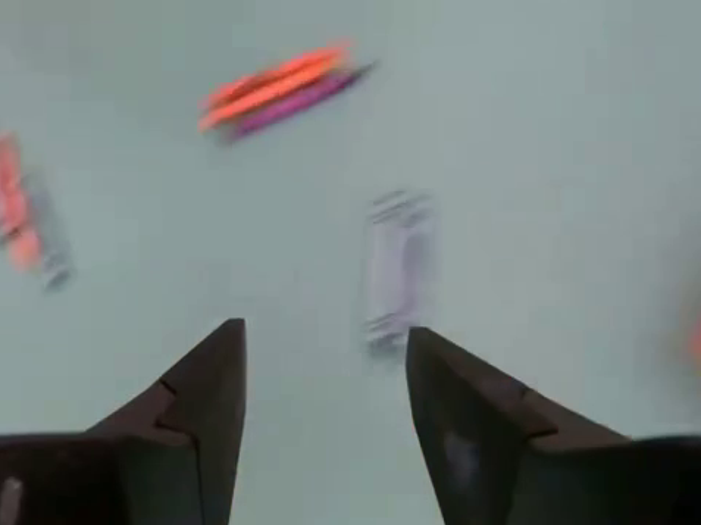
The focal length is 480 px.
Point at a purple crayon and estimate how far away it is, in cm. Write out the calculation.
Position in the image: (335, 81)
Endpoints: (230, 134), (371, 65)
Size in the image = √((371 - 230)² + (134 - 65)²) = 157 px
Physical size ≈ 9.5 cm
Depth = focal length × physical size / size in the image = 480 × 9.5 / 157 = 29.0 cm
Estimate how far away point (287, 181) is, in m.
0.284
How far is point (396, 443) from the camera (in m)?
0.254
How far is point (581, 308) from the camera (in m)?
0.248
